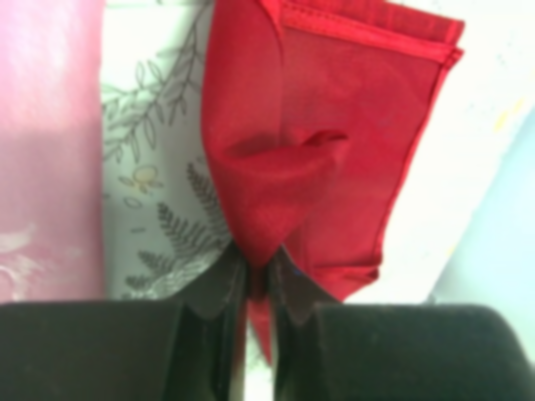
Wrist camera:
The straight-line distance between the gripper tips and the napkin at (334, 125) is 3 inches.
